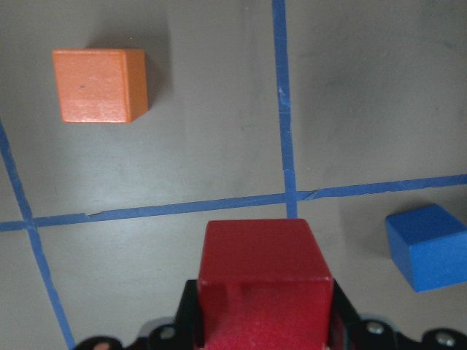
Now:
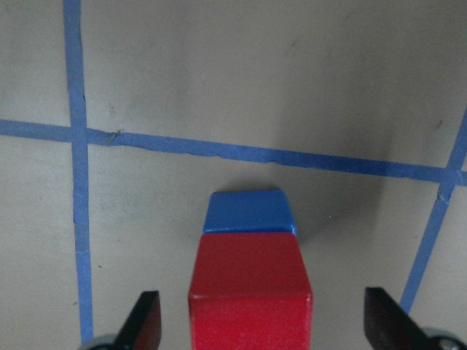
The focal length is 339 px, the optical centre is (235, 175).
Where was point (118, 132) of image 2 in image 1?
[318, 189]
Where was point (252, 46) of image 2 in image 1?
[407, 116]
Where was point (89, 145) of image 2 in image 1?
[297, 202]
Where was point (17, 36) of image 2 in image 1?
[249, 144]
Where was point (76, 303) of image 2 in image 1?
hidden
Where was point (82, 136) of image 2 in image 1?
[293, 197]
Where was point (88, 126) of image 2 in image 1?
[297, 190]
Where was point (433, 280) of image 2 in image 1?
out of view
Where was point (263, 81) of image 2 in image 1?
[416, 136]
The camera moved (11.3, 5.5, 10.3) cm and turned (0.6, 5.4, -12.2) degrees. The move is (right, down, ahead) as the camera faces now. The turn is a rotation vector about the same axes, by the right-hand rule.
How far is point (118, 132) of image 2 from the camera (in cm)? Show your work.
Match in image 1: (318, 189)
Lens distortion: small
With the camera's turn undone = (318, 189) rotated by (-0.6, -5.4, 12.2) degrees = (280, 206)
Disparity in x = 280 − 118 = 162 px
Pixels from centre = 280 − 235 = 45 px
Depth = (focal length × move right − pixels from centre × move ahead) / disparity = (339 × 11.3 − 45 × 10.3) / 162 = (3830.7 − 463.5) / 162 = 3367.2 / 162 = 20.8 cm
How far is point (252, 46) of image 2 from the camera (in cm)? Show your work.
Match in image 1: (407, 116)
Lens distortion: small
With the camera's turn undone = (407, 116) rotated by (-0.6, -5.4, 12.2) degrees = (376, 155)
Disparity in x = 376 − 252 = 124 px
Pixels from centre = 376 − 235 = 141 px
Depth = (focal length × move right − pixels from centre × move ahead) / disparity = (339 × 11.3 − 141 × 10.3) / 124 = (3830.7 − 1452.3) / 124 = 2378.4 / 124 = 19.2 cm
